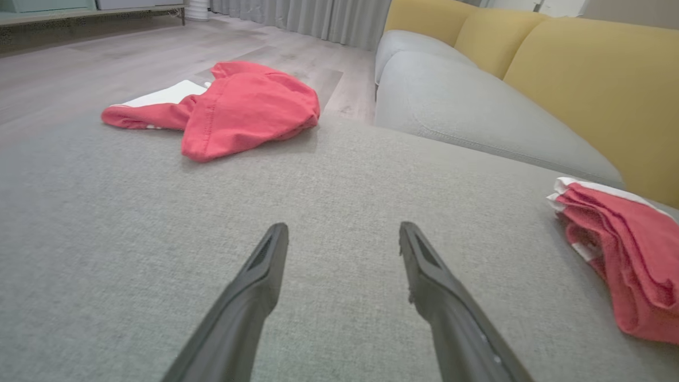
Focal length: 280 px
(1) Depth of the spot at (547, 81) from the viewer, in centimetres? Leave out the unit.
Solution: 110.5
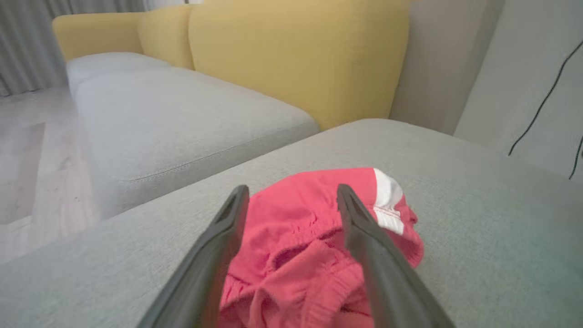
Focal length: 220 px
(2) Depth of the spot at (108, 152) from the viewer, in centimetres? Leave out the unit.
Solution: 45.6
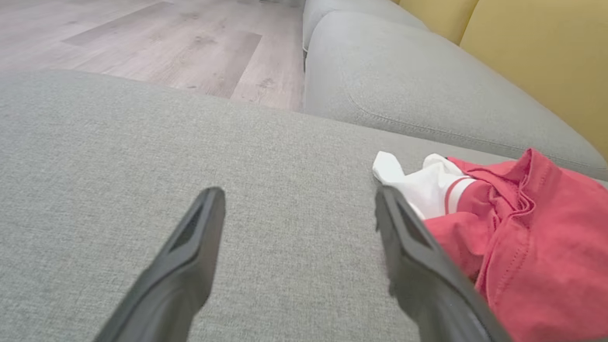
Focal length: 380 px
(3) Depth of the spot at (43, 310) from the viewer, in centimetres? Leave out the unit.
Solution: 18.6
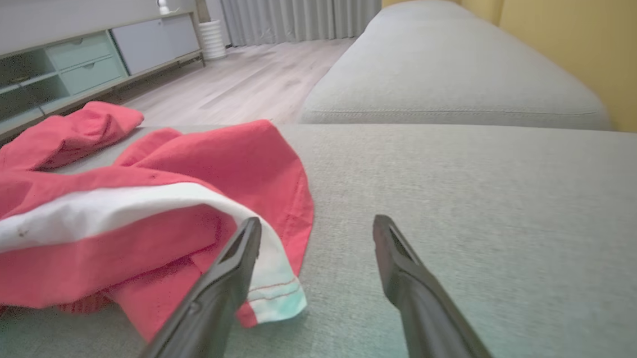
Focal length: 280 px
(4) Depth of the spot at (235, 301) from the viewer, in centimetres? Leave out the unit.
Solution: 7.8
